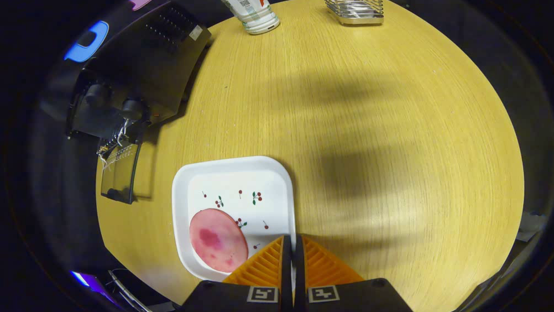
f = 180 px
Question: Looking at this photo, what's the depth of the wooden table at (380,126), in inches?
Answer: About 5.6 inches

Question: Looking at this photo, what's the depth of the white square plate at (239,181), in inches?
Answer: About 6.9 inches

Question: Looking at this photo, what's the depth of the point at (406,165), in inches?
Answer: About 4.9 inches

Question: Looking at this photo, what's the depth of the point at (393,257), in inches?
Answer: About 4.1 inches

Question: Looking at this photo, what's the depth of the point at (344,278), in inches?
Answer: About 2.8 inches

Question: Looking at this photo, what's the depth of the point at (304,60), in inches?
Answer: About 7.7 inches

